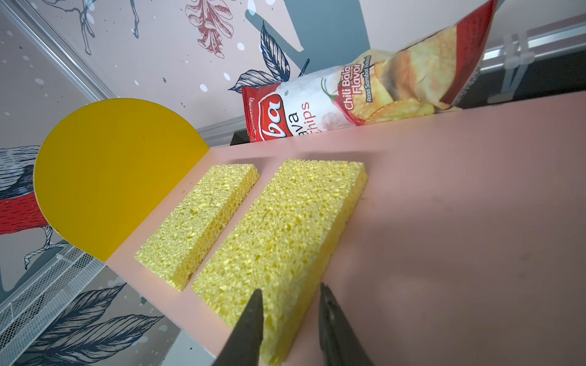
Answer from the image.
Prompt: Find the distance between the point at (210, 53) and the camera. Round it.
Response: 35cm

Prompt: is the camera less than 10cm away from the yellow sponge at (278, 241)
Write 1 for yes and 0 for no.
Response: 0

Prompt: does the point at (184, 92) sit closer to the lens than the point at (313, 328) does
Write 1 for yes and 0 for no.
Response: 0

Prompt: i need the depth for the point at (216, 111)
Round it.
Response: 43cm

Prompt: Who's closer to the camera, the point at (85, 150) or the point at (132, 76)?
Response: the point at (85, 150)

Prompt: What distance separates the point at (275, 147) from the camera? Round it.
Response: 25cm

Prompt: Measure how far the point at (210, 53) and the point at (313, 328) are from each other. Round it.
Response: 39cm

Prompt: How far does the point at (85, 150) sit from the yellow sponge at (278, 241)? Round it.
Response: 26cm

